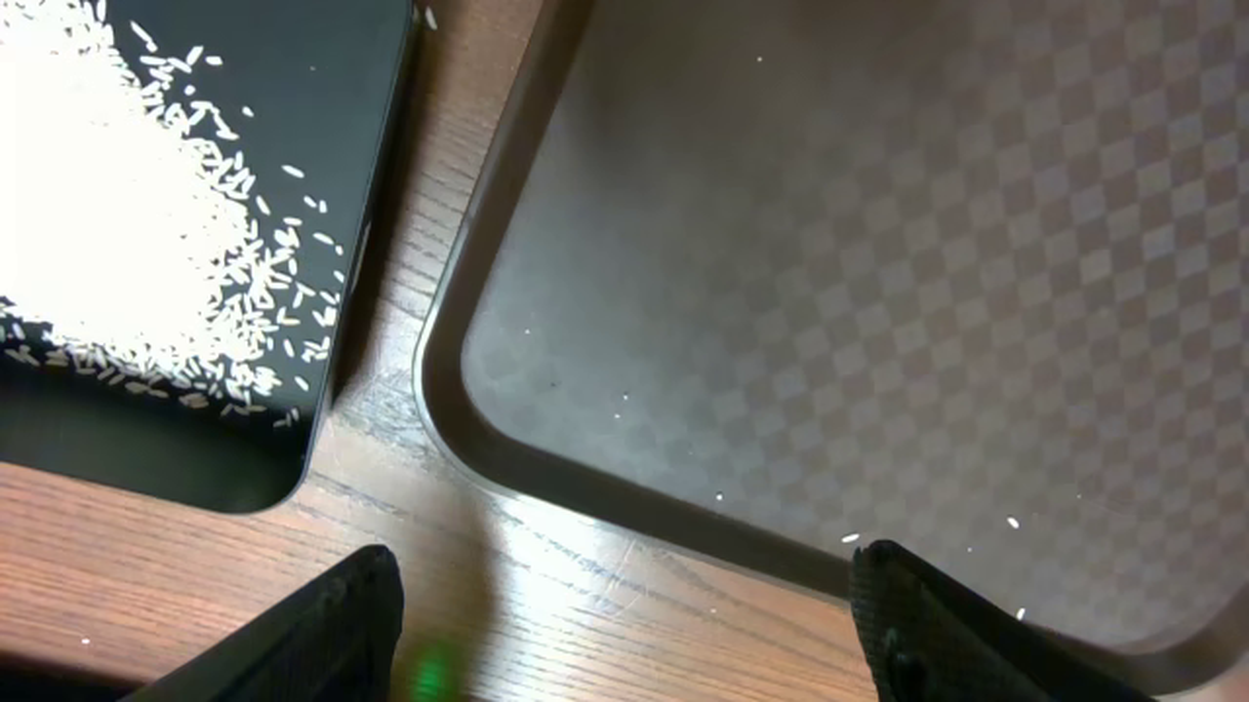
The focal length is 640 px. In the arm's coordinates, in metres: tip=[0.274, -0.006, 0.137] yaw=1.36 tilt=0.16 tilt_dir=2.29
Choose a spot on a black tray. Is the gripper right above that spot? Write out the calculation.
Black tray: at (840, 314)
Spot straight below the gripper: (589, 315)
Offset right in the image ≈ 0.094 m
Offset up in the image ≈ -0.001 m
Image right, in the arm's axes = (cos(yaw), sin(yaw)) = (cos(1.36), sin(1.36)) = (0.209, 0.978)
Image up, in the arm's axes = (-sin(yaw), cos(yaw)) = (-0.978, 0.209)
Move = offset right × image right + offset up × image up = 0.094 × (0.209, 0.978) + (-0.001) × (-0.978, 0.209) = (0.021, 0.092) m
New position = tip + move = (0.274, -0.006) + (0.021, 0.092) = (0.295, 0.086) m
Distance to move = √(0.021² + 0.092²) = 0.094 m
Lined up (within 0.02 m)? 0.094 ≥ 0.02, so no
